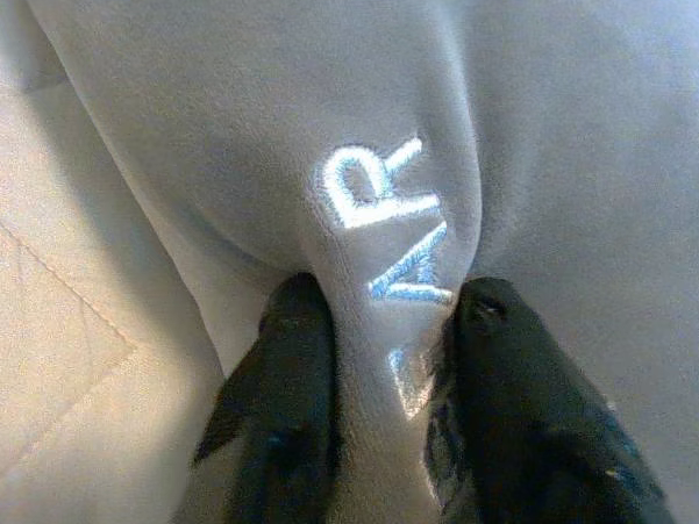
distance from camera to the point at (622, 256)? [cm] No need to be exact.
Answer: 10 centimeters
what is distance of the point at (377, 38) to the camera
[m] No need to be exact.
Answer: 0.08 meters
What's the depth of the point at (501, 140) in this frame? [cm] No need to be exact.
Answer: 9 centimeters
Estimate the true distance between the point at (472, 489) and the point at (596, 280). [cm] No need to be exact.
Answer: 5 centimeters
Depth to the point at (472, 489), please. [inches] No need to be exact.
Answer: 3 inches
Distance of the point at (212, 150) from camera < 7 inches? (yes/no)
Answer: Yes
